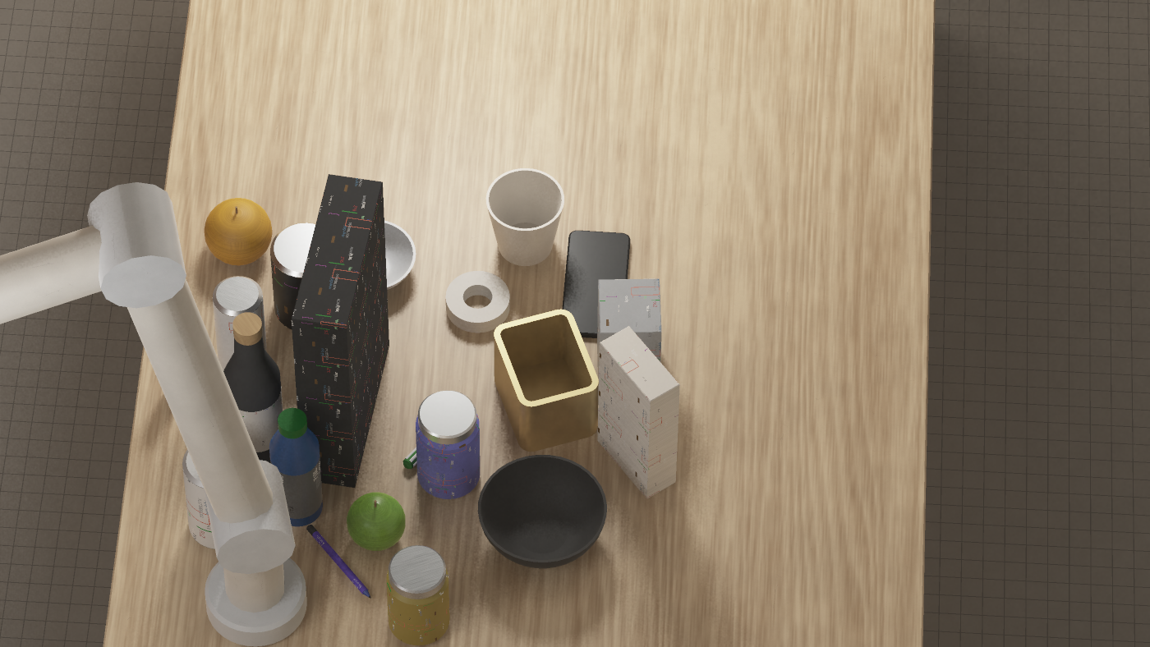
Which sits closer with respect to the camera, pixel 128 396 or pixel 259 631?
pixel 259 631

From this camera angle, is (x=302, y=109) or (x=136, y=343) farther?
(x=136, y=343)

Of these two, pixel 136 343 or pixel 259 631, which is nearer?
pixel 259 631

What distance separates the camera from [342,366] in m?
5.03

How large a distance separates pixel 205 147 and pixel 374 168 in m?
0.19

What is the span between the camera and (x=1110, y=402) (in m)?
6.06

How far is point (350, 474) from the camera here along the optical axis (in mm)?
5185

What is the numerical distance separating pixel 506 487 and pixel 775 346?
0.35 meters

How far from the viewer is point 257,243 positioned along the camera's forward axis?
533.4 cm

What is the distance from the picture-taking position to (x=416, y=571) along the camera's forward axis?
5.02 metres

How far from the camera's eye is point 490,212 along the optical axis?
17.447ft

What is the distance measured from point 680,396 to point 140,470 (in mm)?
585

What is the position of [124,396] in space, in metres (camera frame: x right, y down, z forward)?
(-0.556, 0.090, 6.056)

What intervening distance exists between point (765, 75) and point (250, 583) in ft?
3.04

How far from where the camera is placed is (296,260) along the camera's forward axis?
5243mm

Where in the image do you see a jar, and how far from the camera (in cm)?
[448,444], 511.5 cm

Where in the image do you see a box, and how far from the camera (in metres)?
(342, 324), 4.968 metres

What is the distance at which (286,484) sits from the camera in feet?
16.78

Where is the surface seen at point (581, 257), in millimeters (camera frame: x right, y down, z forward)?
(7, -72, 5375)
